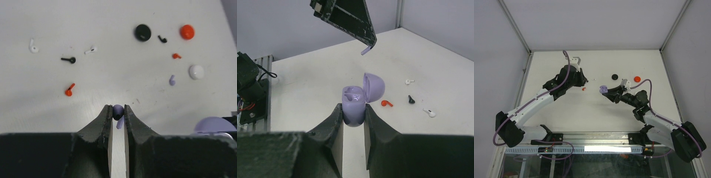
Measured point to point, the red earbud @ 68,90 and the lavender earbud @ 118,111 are 220 mm apart.
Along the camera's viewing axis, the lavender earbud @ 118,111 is 136 mm out.
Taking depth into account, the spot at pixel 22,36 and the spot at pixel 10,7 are 66 mm apart.
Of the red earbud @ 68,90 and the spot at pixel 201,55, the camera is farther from the spot at pixel 201,55.
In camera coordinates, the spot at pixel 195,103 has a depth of 460 mm.
